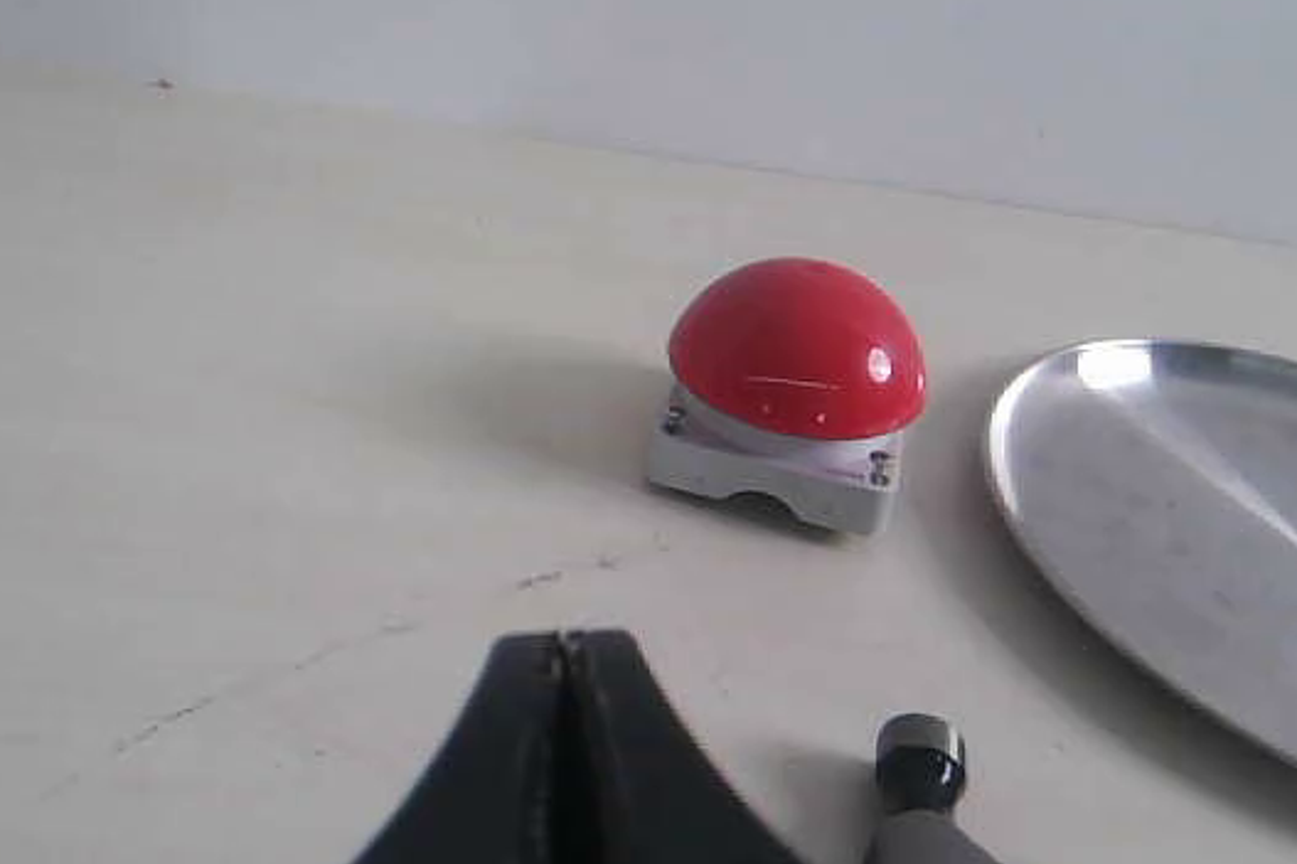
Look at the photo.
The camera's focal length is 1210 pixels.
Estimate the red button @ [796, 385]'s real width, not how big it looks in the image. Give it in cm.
8.8 centimetres
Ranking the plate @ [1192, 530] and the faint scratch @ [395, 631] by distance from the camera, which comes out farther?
The plate
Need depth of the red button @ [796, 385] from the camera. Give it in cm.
40.7 centimetres
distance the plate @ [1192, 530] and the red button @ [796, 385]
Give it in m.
0.172 metres
